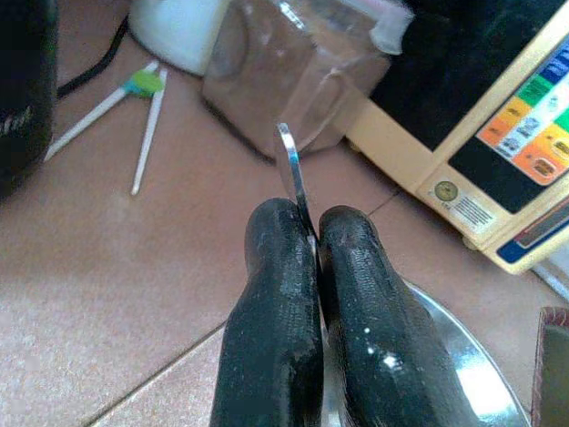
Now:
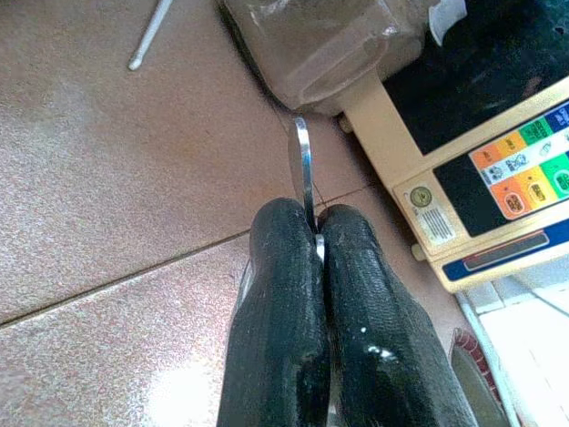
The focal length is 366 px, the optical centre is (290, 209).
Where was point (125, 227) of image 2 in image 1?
[151, 329]
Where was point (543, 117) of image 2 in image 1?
[537, 74]
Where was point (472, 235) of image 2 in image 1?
[512, 212]
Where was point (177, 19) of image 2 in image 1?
[165, 131]
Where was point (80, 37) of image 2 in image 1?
[88, 189]
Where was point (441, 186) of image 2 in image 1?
[461, 174]
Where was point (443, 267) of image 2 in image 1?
[497, 252]
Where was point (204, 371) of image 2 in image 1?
out of view
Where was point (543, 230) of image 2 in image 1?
out of view
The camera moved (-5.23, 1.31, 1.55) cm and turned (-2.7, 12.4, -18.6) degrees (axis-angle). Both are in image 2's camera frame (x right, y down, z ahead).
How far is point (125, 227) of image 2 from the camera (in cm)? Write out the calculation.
Same point in image 1: (151, 329)
Lens distortion: small
With the camera's turn undone = (151, 329) rotated by (2.7, -12.4, 18.6) degrees = (21, 255)
Parallax in x = 21 − 125 = -104 px
Pixels from centre = 21 − 290 = -269 px
Depth = (focal length × move right − pixels from centre × move ahead) ÷ parallax = (366 × (-5.23) − (-269) × 1.55) ÷ (-104) = (-1914.18 − (-416.95)) ÷ (-104) = -1497.23 ÷ (-104) = 14.4 cm
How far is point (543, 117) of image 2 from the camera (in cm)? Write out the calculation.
Same point in image 1: (537, 74)
Lens distortion: small
With the camera's turn undone = (537, 74) rotated by (2.7, -12.4, 18.6) degrees = (466, 137)
Parallax in x = 466 − 543 = -77 px
Pixels from centre = 466 − 290 = 176 px
Depth = (focal length × move right − pixels from centre × move ahead) ÷ parallax = (366 × (-5.23) − 176 × 1.55) ÷ (-77) = (-1914.18 − 272.8) ÷ (-77) = -2186.98 ÷ (-77) = 28.4 cm
